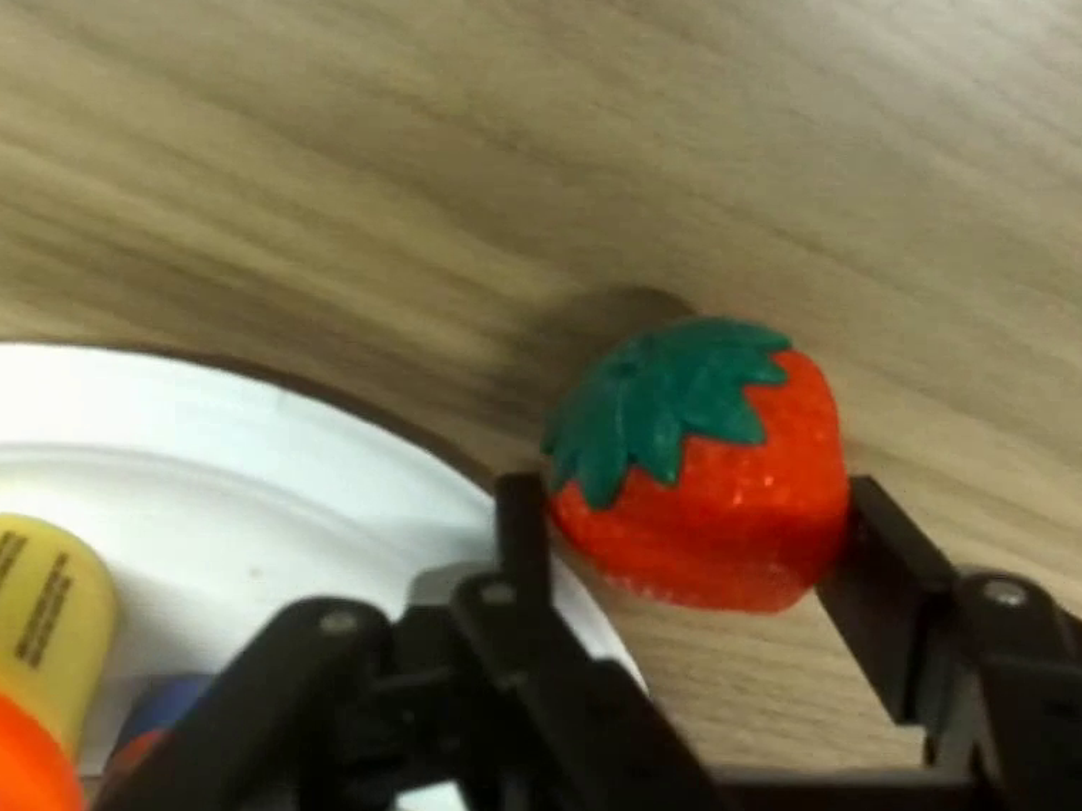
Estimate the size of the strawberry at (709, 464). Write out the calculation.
Physical span ≈ 4.2 cm
Opposite edges: (550, 464), (844, 464)
Apparent span = 844 - 550 = 294 px
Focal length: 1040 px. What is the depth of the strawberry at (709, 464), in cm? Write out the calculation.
Depth = focal length × physical span / apparent span = 1040 × 4.2 / 294 = 14.9 cm
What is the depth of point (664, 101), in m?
0.16
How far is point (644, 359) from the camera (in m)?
0.15
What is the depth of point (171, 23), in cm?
15.0
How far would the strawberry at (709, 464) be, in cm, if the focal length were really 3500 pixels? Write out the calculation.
Depth = focal length × physical span / apparent span = 3500 × 4.2 / 294 = 50.0 cm
